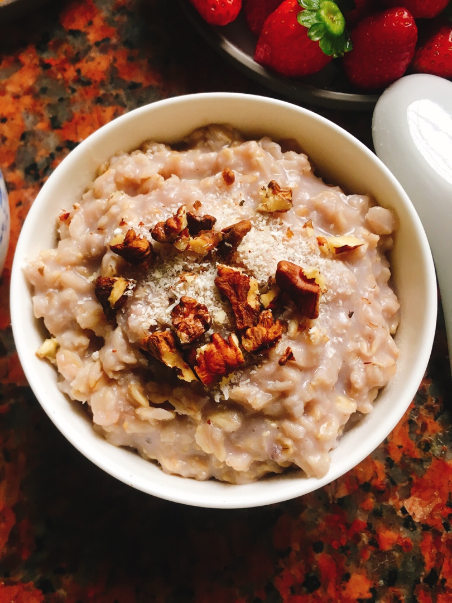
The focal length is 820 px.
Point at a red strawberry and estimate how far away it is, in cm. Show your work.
Location: (381, 49)
Edge pixels: (355, 85), (407, 10)
Size in the image = sqrt((407 - 355)^2 + (85 - 10)^2) = 91 px
Physical size: about 3.3 cm
Depth = focal length * physical size / size in the image = 820 * 3.3 / 91 = 29.7 cm
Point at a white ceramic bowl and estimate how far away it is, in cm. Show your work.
Location: (333, 168)
Edge pixels: (14, 262), (436, 304)
Size in the image = sqrt((436 - 14)^2 + (304 - 262)^2) = 424 px
Physical size: about 13.3 cm
Depth = focal length * physical size / size in the image = 820 * 13.3 / 424 = 25.7 cm
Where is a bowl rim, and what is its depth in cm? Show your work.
Location: (215, 487)
Edge pixels: (115, 119), (284, 499)
Size in the image = sqrt((284 - 115)^2 + (499 - 119)^2) = 416 px
Physical size: about 12.6 cm
Depth = focal length * physical size / size in the image = 820 * 12.6 / 416 = 24.8 cm
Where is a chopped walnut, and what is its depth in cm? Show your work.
Location: (239, 294)
Edge pixels: (223, 264), (254, 325)
Size in the image = sqrt((254 - 223)^2 + (325 - 264)^2) = 68 px
Physical size: about 2.0 cm
Depth = focal length * physical size / size in the image = 820 * 2.0 / 68 = 24.1 cm
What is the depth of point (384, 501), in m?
0.290
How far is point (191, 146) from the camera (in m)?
0.273
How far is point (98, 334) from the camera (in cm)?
25.4
